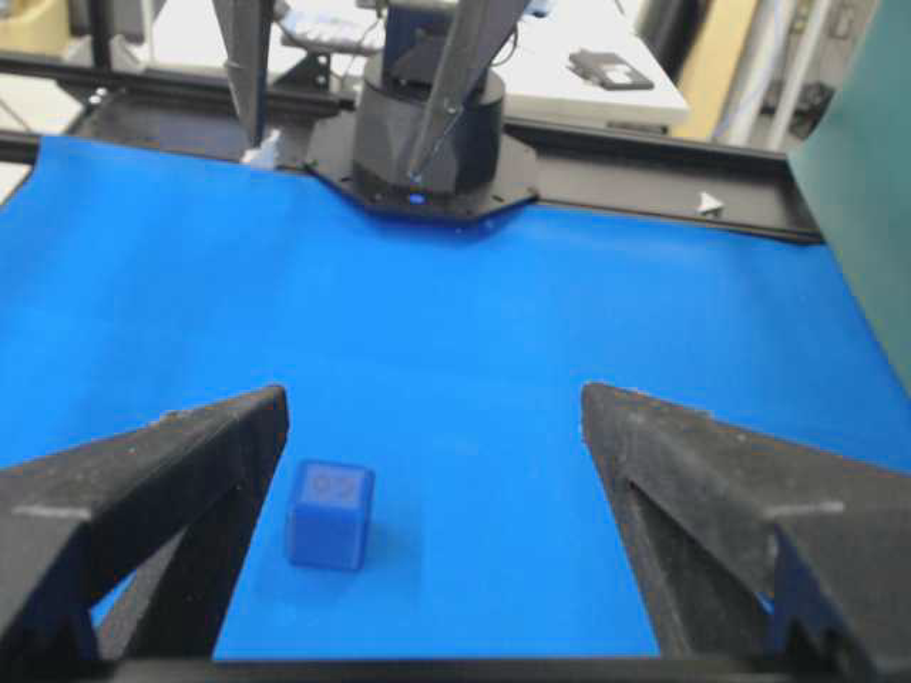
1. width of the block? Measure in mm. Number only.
37
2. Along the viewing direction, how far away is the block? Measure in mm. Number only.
441
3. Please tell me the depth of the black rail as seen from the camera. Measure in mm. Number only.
918
